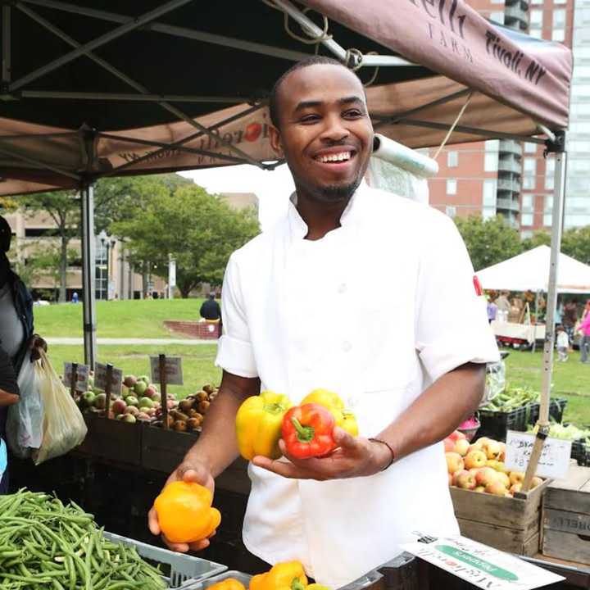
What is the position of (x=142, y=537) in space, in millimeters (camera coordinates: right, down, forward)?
(-1047, 1660, 5094)

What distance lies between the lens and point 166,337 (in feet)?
80.8

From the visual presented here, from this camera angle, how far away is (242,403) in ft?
6.42

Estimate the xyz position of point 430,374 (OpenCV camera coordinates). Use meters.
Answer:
(0.33, 0.19, 1.83)

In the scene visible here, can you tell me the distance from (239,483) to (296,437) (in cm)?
316

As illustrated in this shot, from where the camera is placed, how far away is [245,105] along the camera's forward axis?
5625mm

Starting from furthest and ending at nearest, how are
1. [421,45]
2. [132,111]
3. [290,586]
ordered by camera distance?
[132,111]
[421,45]
[290,586]

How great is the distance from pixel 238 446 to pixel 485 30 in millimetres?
2453

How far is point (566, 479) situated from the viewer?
421 cm

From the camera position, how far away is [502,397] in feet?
24.6

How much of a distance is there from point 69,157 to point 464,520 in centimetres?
453

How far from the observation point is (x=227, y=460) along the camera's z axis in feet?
6.75

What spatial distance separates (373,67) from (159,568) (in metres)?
3.52

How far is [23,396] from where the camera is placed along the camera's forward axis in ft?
14.8

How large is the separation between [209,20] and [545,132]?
217 centimetres

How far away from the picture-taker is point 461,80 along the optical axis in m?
3.29

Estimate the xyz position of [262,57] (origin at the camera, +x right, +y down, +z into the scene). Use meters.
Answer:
(-0.22, -1.59, 4.97)

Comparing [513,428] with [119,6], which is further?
[513,428]

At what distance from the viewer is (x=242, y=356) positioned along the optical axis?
82.3 inches

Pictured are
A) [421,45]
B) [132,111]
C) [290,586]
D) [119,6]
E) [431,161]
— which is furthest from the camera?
[132,111]

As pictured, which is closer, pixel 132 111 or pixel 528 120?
pixel 528 120

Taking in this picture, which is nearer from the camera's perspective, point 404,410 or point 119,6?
point 404,410

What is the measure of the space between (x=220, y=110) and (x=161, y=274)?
153ft
